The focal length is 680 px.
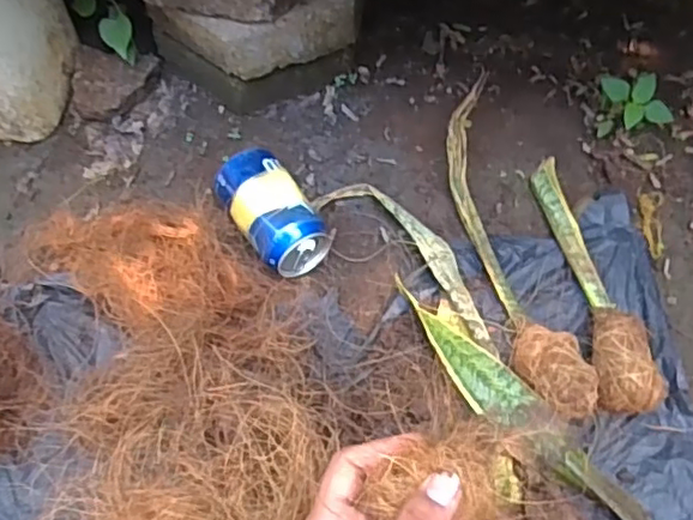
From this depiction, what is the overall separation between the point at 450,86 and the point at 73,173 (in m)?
0.40

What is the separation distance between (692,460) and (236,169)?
450 mm

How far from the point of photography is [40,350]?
0.60 metres

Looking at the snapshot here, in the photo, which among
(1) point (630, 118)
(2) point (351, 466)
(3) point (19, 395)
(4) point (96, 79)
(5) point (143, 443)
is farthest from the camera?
(4) point (96, 79)

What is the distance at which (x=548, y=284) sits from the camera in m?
0.60

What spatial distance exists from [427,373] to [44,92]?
0.47 m

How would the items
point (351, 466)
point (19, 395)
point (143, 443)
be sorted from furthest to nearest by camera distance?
1. point (19, 395)
2. point (143, 443)
3. point (351, 466)

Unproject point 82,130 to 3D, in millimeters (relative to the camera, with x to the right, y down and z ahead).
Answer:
(-278, -137, 715)

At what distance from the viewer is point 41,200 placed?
0.69 meters

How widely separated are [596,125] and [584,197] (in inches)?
3.32

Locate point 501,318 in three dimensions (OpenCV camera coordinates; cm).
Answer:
(13.5, 5.1, 59.2)

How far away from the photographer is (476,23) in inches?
28.85

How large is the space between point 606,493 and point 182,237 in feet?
1.30

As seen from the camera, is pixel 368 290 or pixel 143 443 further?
pixel 368 290

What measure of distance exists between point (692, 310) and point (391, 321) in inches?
10.37

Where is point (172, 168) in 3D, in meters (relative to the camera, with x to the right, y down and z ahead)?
(-0.178, -0.094, 0.694)

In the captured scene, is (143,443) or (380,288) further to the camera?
(380,288)

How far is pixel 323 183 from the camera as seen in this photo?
26.29 inches

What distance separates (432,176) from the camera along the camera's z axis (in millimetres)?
663

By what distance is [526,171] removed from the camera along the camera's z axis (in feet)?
2.16

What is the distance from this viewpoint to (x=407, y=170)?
67.0cm

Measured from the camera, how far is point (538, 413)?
1.764 ft
